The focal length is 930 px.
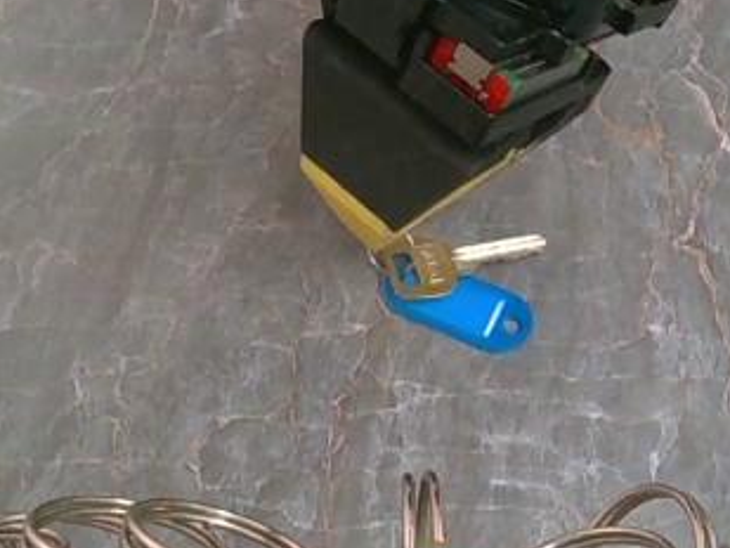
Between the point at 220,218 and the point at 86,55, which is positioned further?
the point at 86,55

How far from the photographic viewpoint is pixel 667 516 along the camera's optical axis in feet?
0.808

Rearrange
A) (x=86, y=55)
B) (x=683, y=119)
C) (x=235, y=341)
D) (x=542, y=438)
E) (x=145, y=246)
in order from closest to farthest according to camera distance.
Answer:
(x=542, y=438), (x=235, y=341), (x=145, y=246), (x=683, y=119), (x=86, y=55)

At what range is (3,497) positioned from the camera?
25.8 centimetres

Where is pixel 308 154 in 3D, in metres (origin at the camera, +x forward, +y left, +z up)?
(0.256, 0.015, 0.032)

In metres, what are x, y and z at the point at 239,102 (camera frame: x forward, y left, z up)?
(0.338, 0.045, 0.061)

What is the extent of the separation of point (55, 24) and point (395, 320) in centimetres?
18.5

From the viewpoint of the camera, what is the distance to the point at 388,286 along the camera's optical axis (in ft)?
0.948

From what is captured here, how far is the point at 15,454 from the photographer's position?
0.869ft

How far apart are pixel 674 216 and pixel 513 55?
128 millimetres

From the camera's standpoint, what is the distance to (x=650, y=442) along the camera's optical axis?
10.24 inches

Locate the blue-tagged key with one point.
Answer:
(454,310)

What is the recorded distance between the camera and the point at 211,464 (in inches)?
10.30

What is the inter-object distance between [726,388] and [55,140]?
0.779 feet

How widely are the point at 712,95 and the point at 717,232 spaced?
62 millimetres

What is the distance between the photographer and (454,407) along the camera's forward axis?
0.881ft

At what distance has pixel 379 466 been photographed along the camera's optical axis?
259 millimetres

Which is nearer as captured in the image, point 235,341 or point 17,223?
point 235,341
